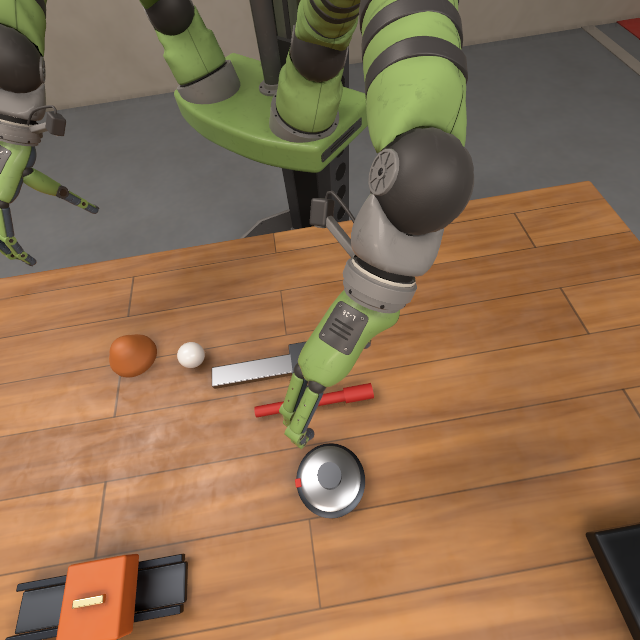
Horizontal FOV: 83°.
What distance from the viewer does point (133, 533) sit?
56.9 centimetres

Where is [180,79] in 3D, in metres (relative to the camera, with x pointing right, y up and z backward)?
(-0.378, 0.652, -0.984)

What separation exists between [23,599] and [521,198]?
120.4cm

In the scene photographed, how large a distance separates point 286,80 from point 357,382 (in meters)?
0.672

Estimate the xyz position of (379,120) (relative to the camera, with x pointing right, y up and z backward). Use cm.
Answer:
(4.4, 14.9, -27.1)

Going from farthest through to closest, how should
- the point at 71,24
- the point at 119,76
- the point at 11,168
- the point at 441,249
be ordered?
the point at 119,76 → the point at 71,24 → the point at 441,249 → the point at 11,168

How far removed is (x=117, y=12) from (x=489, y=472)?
11.186ft

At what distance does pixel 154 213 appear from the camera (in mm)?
2208

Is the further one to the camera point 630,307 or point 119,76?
point 119,76

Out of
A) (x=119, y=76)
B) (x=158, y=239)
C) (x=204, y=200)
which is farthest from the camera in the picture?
(x=119, y=76)

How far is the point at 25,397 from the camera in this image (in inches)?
27.59

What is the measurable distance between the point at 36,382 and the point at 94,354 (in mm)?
115

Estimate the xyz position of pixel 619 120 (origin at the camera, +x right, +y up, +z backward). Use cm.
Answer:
(193.8, 129.1, -235.0)

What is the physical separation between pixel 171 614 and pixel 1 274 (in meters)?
2.311

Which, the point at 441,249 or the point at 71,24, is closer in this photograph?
the point at 441,249

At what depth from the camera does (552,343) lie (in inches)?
26.85

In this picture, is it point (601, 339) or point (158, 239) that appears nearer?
point (601, 339)

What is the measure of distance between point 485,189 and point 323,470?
2.089m

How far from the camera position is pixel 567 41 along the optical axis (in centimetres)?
289.6

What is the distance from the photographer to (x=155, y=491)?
59.8cm

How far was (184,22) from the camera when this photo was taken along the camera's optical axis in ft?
3.006

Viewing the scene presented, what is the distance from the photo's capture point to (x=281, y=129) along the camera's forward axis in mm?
877

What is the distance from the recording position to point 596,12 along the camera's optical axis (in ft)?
9.558
